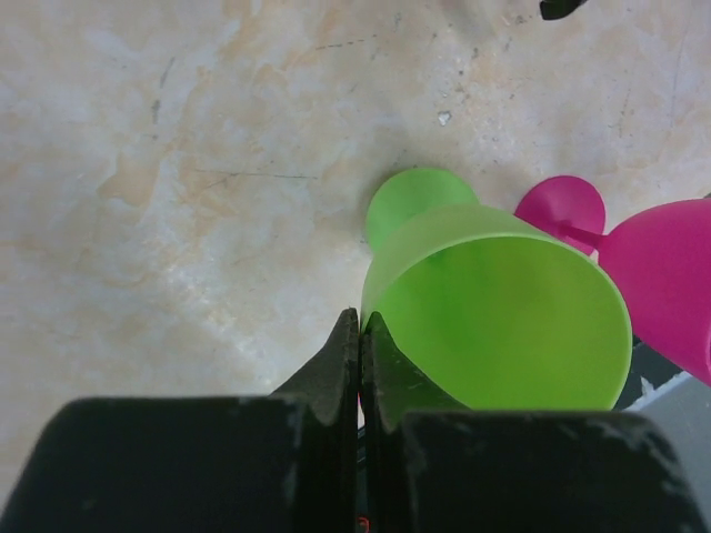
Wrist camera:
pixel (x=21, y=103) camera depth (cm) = 24.3
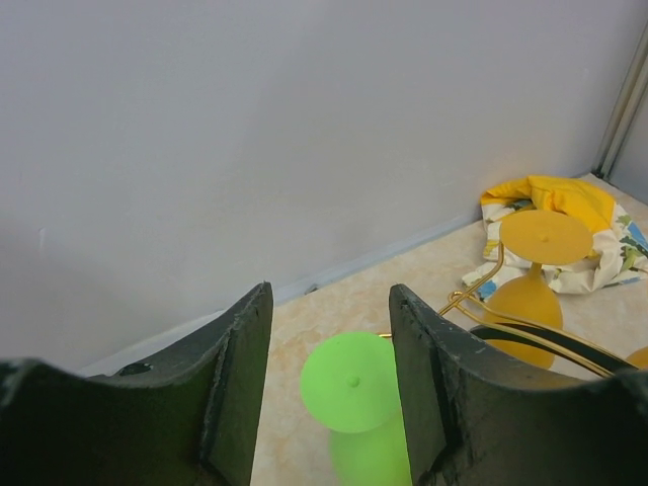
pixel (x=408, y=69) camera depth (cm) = 52.7
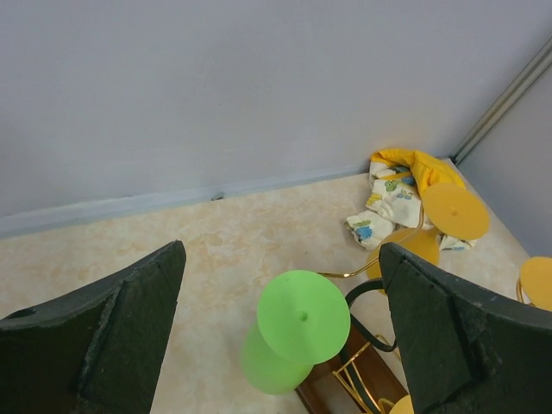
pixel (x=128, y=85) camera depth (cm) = 42.4
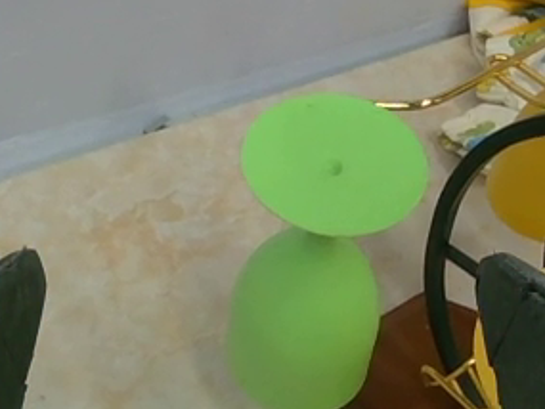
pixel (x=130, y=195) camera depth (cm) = 59.2
